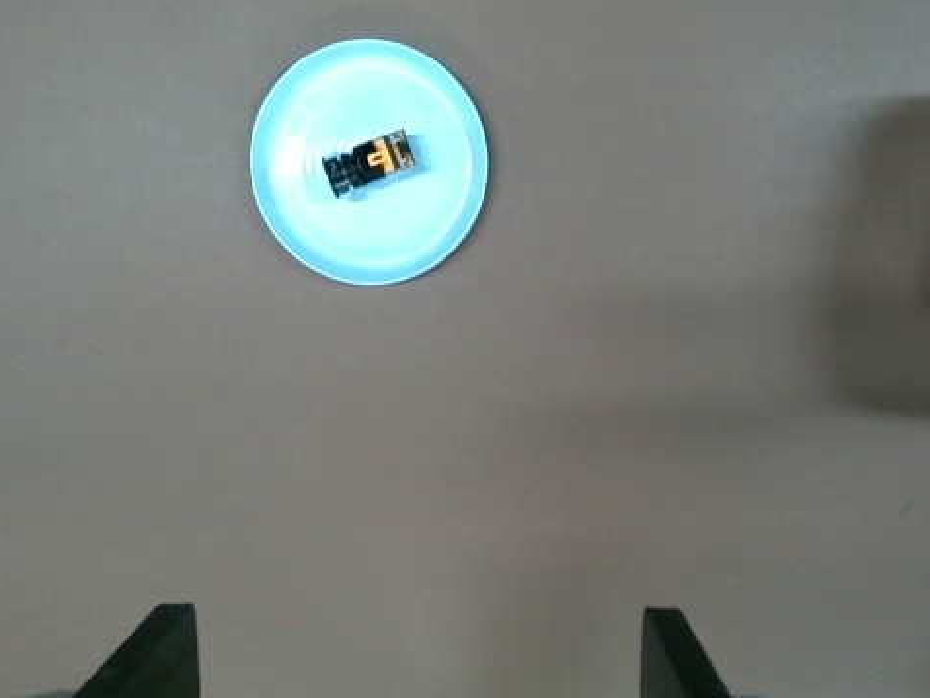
Estimate the light blue plate at [359, 90]'s real width, not how big it looks in the image. Give it in cm. Use a full sentence.
The light blue plate at [359, 90] is roughly 18.3 cm across.
